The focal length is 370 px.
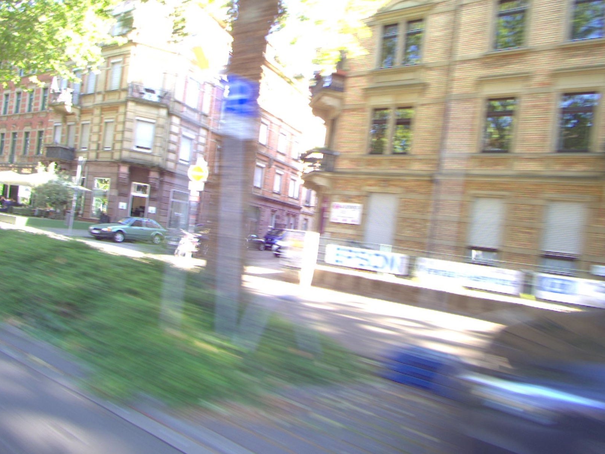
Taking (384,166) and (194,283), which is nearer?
(194,283)

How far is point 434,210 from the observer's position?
14.9 metres

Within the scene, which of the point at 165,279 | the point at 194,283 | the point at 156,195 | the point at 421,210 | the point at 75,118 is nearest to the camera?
the point at 194,283

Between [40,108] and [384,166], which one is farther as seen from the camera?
[40,108]

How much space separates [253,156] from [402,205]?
11959 millimetres

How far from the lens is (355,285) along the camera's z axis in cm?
977

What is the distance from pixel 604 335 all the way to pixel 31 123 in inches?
1526

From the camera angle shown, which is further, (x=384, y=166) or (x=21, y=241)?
(x=384, y=166)

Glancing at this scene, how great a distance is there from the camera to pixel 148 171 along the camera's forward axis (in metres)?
24.9

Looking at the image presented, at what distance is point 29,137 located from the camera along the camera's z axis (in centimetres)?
3065

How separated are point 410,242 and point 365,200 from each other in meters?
2.58

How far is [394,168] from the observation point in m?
16.0

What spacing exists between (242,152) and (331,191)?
12.9 meters

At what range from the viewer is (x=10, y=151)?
32281mm

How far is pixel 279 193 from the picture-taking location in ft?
126

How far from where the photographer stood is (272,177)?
3696 cm

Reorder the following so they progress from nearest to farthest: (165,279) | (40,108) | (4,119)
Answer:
(165,279), (40,108), (4,119)

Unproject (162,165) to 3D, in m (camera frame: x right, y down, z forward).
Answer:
(-9.60, -4.04, 25.24)

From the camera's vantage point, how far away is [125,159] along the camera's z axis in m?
23.4

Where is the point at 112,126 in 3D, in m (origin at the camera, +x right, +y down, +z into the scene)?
(-13.08, -6.66, 25.25)

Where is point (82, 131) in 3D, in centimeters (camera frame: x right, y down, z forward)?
(-1630, -683, 2701)

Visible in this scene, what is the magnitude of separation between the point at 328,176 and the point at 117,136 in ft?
52.3

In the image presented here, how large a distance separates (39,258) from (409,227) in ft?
42.9
